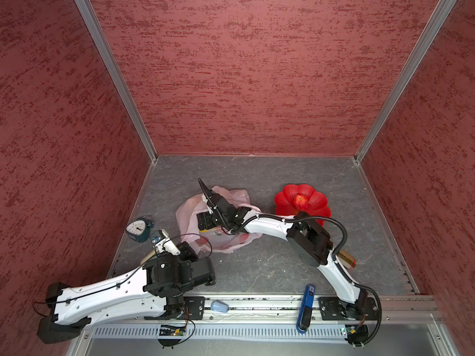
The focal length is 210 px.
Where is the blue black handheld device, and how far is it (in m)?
(304, 319), 0.694 m
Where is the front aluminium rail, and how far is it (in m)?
(242, 309), 0.767 m
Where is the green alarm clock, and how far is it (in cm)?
(138, 229), 90.3 cm
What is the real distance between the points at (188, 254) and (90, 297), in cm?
24.6
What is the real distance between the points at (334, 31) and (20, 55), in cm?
94.1
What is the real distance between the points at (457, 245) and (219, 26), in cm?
108.4
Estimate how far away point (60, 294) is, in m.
0.450
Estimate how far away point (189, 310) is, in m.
0.744
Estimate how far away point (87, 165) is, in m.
0.755
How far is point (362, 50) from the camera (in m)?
0.833
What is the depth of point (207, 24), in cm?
75.9
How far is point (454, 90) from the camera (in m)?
0.702
